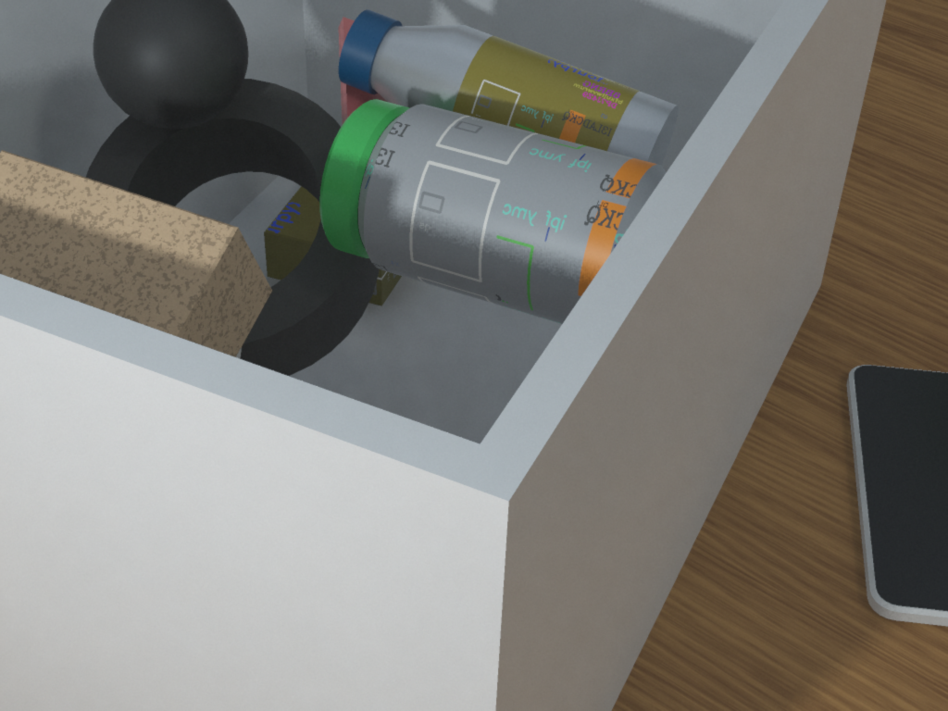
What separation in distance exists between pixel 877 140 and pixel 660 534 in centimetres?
40.5

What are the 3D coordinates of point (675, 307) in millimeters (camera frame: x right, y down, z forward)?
(58, -14, 433)

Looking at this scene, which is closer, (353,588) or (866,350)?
(353,588)

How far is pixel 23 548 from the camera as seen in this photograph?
1.436 ft

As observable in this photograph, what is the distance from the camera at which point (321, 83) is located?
2.615 ft

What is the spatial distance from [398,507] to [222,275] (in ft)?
0.367

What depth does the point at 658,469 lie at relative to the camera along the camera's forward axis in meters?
0.489

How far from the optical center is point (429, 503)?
343mm

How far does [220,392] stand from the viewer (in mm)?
354

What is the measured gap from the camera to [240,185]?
769mm

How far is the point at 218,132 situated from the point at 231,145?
12mm

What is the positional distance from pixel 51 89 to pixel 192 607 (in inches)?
10.77

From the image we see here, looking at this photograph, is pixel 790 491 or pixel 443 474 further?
pixel 790 491

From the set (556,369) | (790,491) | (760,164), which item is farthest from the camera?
(790,491)

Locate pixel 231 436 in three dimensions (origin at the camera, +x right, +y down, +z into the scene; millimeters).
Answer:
(-58, 20, 361)

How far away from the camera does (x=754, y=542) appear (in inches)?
24.35

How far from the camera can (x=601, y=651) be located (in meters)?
0.495
